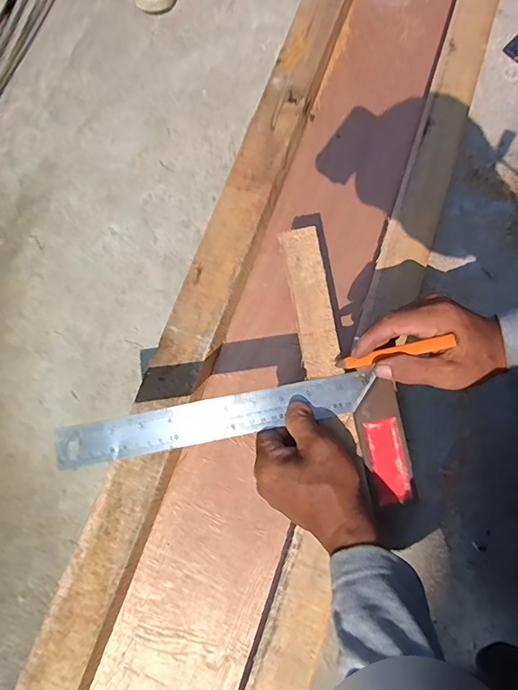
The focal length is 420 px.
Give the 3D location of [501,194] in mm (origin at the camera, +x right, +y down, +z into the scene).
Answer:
(327, -202, 504)

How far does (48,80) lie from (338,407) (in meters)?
0.694

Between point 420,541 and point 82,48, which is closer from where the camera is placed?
point 420,541

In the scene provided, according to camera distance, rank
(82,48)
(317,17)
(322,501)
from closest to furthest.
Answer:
(322,501), (317,17), (82,48)

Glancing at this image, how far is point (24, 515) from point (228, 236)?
1.354 ft

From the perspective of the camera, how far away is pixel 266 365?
0.508m

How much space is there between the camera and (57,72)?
27.32 inches

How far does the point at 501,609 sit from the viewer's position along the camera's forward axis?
0.418 metres

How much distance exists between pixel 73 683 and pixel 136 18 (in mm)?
893

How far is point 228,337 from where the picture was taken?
1.718ft

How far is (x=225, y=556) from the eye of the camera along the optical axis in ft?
1.559

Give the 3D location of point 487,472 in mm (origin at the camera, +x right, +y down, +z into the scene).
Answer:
(265, 145, 447)

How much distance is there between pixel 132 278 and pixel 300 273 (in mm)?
269

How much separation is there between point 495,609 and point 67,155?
0.805m

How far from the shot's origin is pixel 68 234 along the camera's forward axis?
60.9 cm

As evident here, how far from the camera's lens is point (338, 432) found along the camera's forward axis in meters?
0.377

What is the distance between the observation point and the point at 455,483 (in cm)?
45.1

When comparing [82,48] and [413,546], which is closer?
[413,546]

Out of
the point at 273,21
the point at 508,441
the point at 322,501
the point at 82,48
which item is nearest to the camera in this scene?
the point at 322,501

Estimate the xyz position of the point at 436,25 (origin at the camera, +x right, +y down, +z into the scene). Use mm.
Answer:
(262, -468, 551)

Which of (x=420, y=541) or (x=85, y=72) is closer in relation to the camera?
(x=420, y=541)

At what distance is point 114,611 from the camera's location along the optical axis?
462 mm

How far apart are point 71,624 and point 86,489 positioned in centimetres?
13.4
